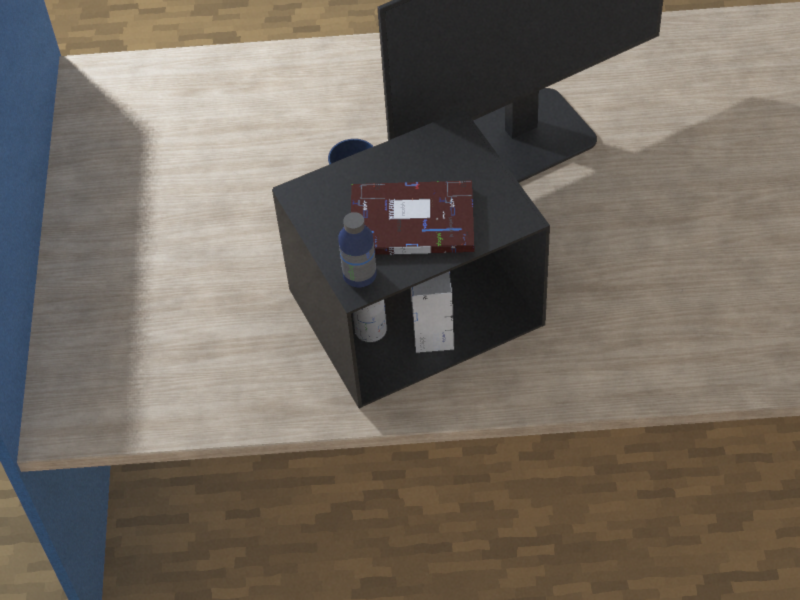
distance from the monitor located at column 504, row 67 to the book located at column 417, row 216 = 1.4 feet.
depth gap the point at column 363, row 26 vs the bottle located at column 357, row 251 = 5.7 feet.
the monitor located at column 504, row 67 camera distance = 8.9 feet.
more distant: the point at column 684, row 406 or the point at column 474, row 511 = The point at column 474, row 511.
